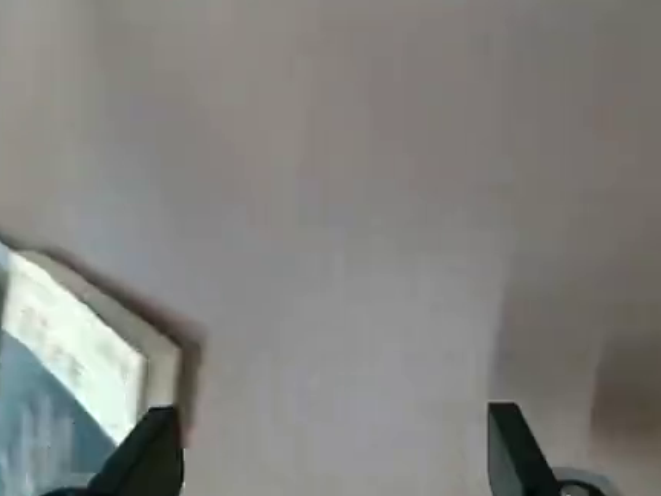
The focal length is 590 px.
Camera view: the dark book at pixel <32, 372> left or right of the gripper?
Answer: Left
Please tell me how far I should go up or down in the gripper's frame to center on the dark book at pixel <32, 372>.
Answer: Down: 6.1 centimeters
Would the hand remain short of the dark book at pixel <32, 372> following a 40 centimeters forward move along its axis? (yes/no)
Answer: No
